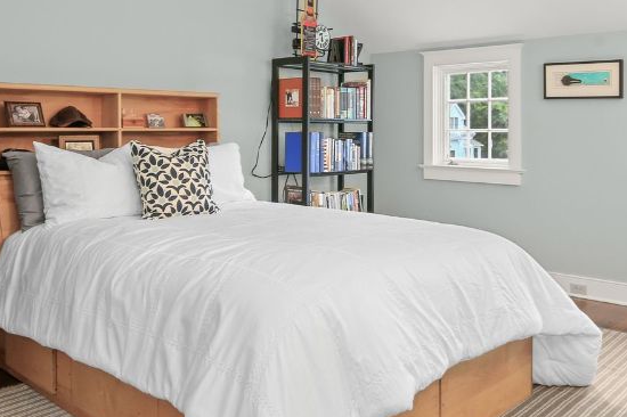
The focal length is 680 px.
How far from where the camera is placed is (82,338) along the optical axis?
2661mm

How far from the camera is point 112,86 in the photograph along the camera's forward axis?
423 centimetres

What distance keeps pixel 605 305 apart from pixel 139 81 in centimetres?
345

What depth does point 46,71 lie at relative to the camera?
391 cm

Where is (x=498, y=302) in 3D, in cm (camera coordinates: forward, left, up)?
(266, -71, -35)

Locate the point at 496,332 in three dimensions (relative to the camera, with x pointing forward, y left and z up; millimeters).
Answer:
(2627, -692, -456)

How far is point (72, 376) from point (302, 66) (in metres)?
2.93

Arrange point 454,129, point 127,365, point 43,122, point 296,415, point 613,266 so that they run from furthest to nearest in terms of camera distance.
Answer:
point 454,129 > point 613,266 > point 43,122 > point 127,365 > point 296,415

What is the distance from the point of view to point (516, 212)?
5143mm

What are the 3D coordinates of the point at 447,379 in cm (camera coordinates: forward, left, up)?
(254, -49, -61)

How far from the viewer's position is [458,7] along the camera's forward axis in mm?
4890

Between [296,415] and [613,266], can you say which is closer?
[296,415]

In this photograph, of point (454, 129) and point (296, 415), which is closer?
point (296, 415)

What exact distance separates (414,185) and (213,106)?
200cm

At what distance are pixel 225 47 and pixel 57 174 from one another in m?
1.92

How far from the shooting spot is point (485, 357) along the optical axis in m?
2.74

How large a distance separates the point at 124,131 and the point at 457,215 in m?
2.77

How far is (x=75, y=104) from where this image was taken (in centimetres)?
402

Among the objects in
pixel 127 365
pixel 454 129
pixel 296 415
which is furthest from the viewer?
pixel 454 129

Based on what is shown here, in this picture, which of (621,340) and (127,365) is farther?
(621,340)

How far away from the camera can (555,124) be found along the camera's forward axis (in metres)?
4.87

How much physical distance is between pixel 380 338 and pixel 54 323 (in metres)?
1.45

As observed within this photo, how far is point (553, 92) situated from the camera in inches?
190
